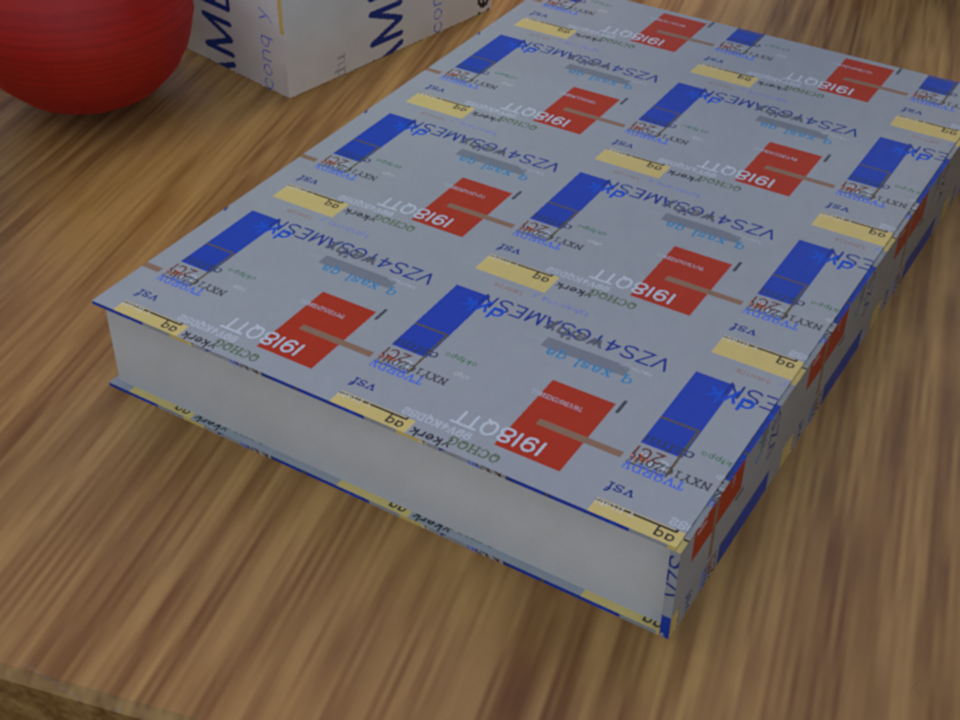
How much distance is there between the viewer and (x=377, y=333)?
0.29m

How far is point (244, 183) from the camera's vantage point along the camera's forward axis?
1.268ft

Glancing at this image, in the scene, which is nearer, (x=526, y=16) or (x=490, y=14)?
(x=526, y=16)

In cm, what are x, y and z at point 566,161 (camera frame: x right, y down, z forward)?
(2.2, -5.1, 34.9)

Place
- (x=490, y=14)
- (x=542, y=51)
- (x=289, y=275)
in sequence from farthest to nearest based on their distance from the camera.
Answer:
1. (x=490, y=14)
2. (x=542, y=51)
3. (x=289, y=275)

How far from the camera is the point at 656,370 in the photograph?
0.925ft

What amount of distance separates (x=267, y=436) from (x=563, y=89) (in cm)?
14.4

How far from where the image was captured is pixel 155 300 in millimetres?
300

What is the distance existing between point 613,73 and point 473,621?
0.19 m

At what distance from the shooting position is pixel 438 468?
0.884 ft

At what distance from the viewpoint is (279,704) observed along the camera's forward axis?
24.4cm

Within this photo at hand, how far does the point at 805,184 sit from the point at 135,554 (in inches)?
7.31

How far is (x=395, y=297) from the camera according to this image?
0.990ft

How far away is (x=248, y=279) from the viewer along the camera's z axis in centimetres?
30.7

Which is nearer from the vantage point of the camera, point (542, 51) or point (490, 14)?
point (542, 51)

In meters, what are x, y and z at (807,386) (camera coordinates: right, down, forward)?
(0.070, 0.006, 0.291)

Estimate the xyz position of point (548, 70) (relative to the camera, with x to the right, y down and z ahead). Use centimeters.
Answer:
(2.0, -8.3, 39.0)

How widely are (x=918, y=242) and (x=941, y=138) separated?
30mm

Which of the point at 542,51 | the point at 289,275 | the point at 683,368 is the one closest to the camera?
the point at 683,368

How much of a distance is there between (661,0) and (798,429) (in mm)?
239

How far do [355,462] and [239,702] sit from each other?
58mm

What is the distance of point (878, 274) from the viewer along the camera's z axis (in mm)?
319
